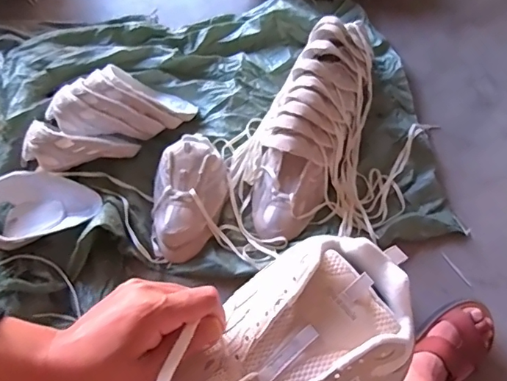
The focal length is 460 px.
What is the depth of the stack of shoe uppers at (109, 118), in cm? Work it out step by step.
Edges: (21, 160), (159, 91)
Actual span ≈ 33.6 cm
Span in pixels = √((159 - 21)² + (160 - 91)²) = 154 px
Depth = focal length × actual span / span in pixels = 460 × 33.6 / 154 = 100.4 cm
